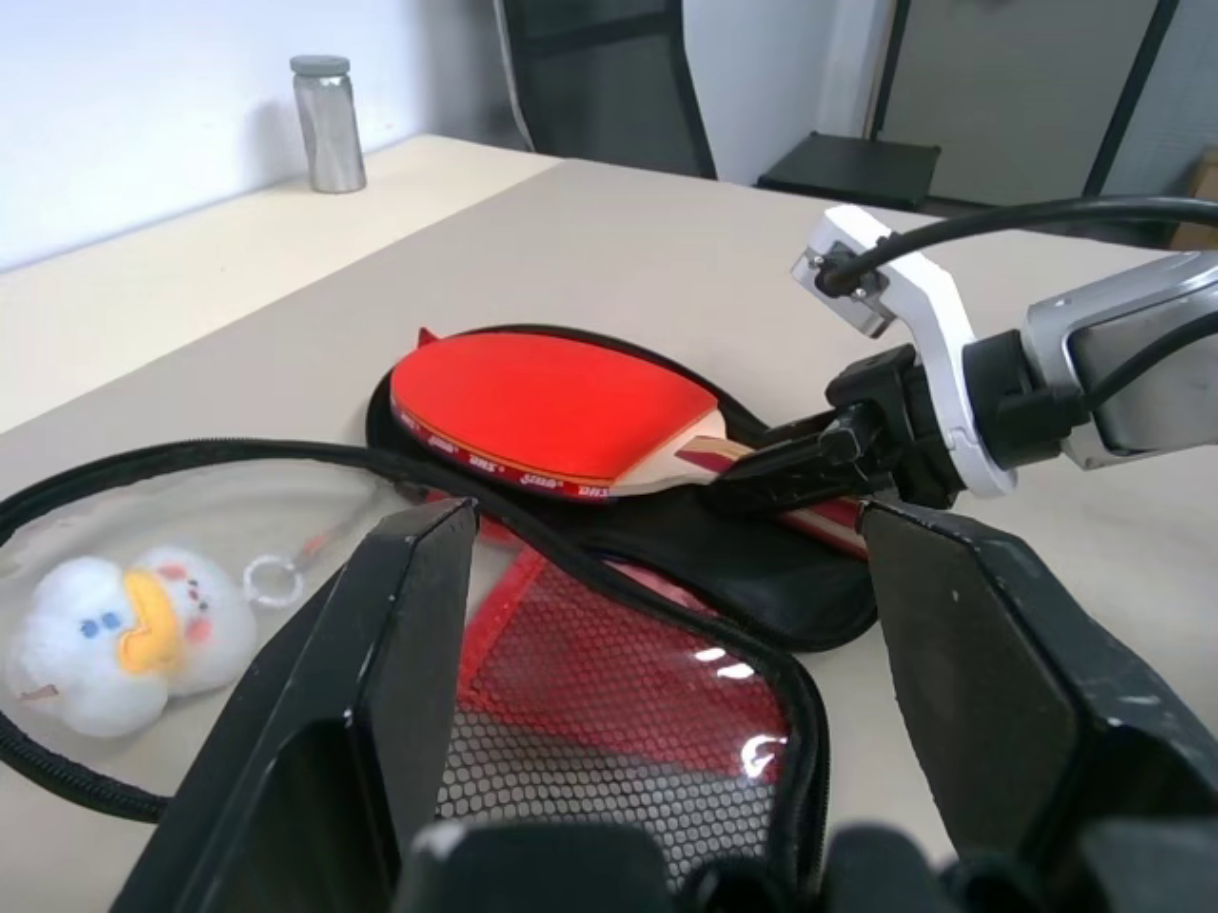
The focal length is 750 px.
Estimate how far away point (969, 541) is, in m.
0.08
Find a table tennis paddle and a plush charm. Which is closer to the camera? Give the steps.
Table tennis paddle: pixel (573, 447), depth ≈ 32.6 cm
Plush charm: pixel (111, 641), depth ≈ 22.9 cm
Comparison: 22.9 < 32.6
Closer to the camera: plush charm
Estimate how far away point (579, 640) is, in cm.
26.0
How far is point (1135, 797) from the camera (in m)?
0.06
